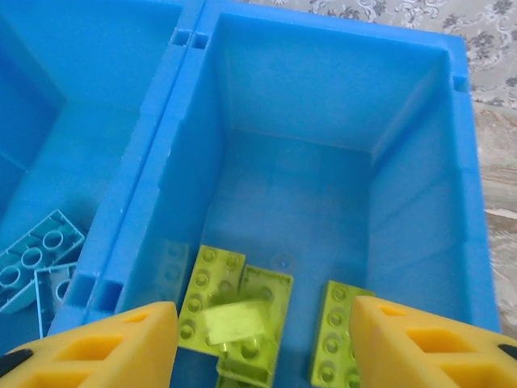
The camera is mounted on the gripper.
**Question:** which way do i move the gripper sideways to line up with the yellow-green lego at (218, 267)?
1) left
2) right
**Answer:** 1) left

**Question:** In the camera image, is the yellow-green lego at (218, 267) up or down from the short green brick at (248, 361)?
1) up
2) down
**Answer:** 1) up

